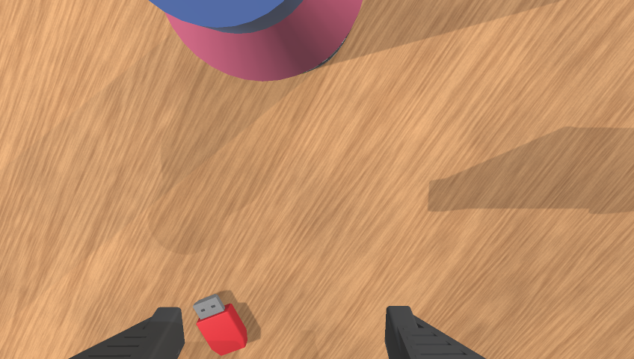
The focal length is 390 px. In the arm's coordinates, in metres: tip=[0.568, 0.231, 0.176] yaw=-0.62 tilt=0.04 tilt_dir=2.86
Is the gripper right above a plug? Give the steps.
Plug: pixel (220, 325)
Spot straight below the gripper: (303, 221)
Offset right in the picture ≈ -0.044 m
Offset up in the picture ≈ -0.056 m
Picture right, in the arm's axes = (cos(yaw), sin(yaw)) = (cos(-0.62), sin(-0.62)) = (0.814, -0.581)
Picture up, in the arm's axes = (-sin(yaw), cos(yaw)) = (0.581, 0.814)
Move = offset right × picture right + offset up × picture up = -0.044 × (0.814, -0.581) + (-0.056) × (0.581, 0.814) = (-0.068, -0.020) m
Goal = tip + move = (0.568, 0.231) + (-0.068, -0.020) = (0.500, 0.211) m
Length of the move = √((-0.068)² + (-0.020)²) = 0.071 m
Lined up (within 0.02 m)? 0.071 ≥ 0.02, so no
